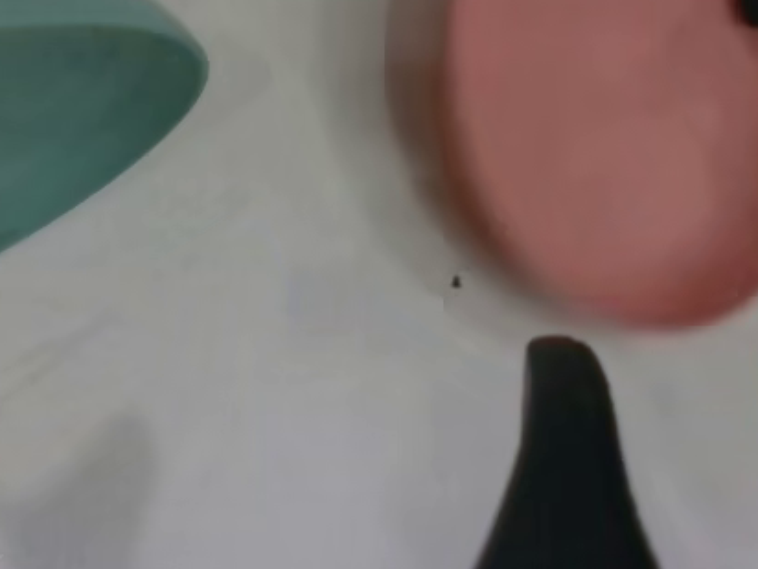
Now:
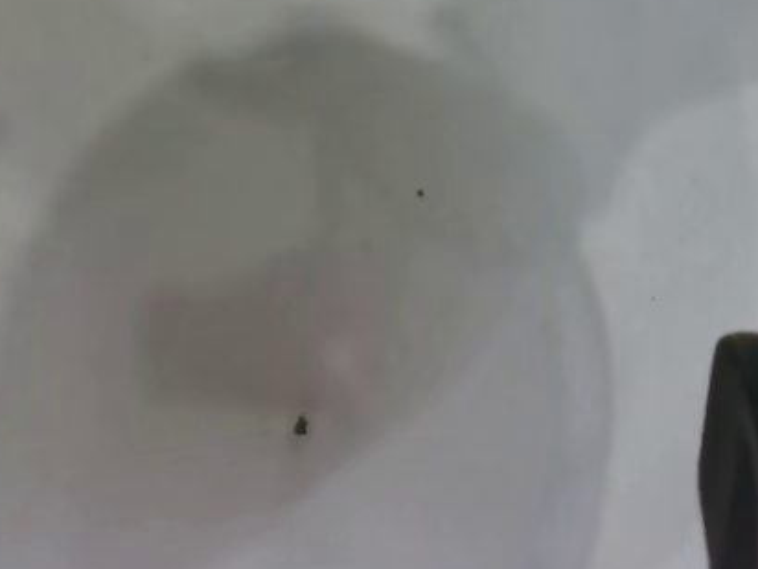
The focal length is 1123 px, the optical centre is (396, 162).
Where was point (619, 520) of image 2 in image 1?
[690, 394]
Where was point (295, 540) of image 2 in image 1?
[451, 374]
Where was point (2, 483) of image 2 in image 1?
[267, 311]
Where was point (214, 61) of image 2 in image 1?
[395, 49]
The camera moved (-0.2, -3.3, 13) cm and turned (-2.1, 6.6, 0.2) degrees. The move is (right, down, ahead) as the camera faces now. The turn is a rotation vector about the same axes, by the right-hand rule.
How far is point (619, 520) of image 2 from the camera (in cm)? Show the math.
Match in image 1: (690, 394)
Lens distortion: small
With the camera's turn undone = (690, 394) rotated by (2.1, -6.6, -0.2) degrees = (554, 346)
Disparity in y = 346 - 520 = -174 px
Pixels from centre = 346 - 162 = 184 px
Depth = (focal length * move down - pixels from centre * move ahead) / disparity = (1123 * (-3.3) - 184 * 13) / (-174) = (-3705.9 - 2392) / (-174) = -6097.9 / (-174) = 35.0 cm
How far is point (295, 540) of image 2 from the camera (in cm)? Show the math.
Match in image 1: (451, 374)
Lens distortion: small
With the camera's turn undone = (451, 374) rotated by (2.1, -6.6, -0.2) degrees = (322, 332)
Disparity in y = 332 - 540 = -208 px
Pixels from centre = 332 - 162 = 170 px
Depth = (focal length * move down - pixels from centre * move ahead) / disparity = (1123 * (-3.3) - 170 * 13) / (-208) = (-3705.9 - 2210) / (-208) = -5915.9 / (-208) = 28.4 cm
